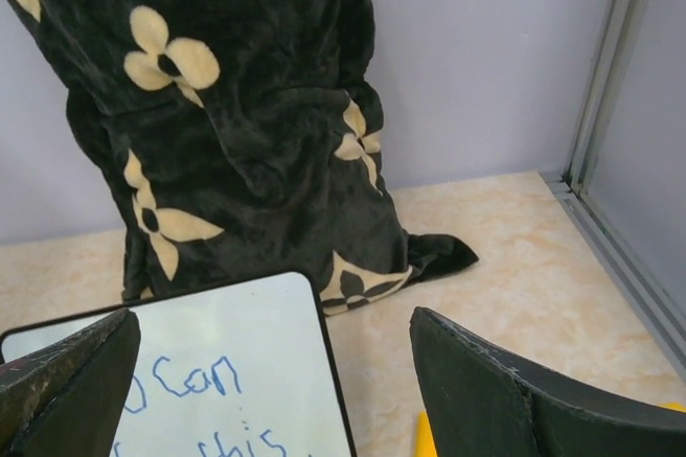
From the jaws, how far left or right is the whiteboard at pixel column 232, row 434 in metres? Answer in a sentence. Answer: Relative to the jaws, the side-to-side position of the whiteboard is 0.044 m left.
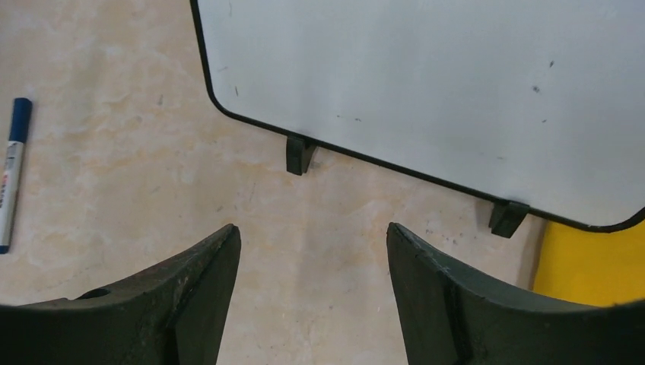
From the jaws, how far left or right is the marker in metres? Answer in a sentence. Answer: Relative to the jaws, the side-to-side position of the marker is 0.272 m left.
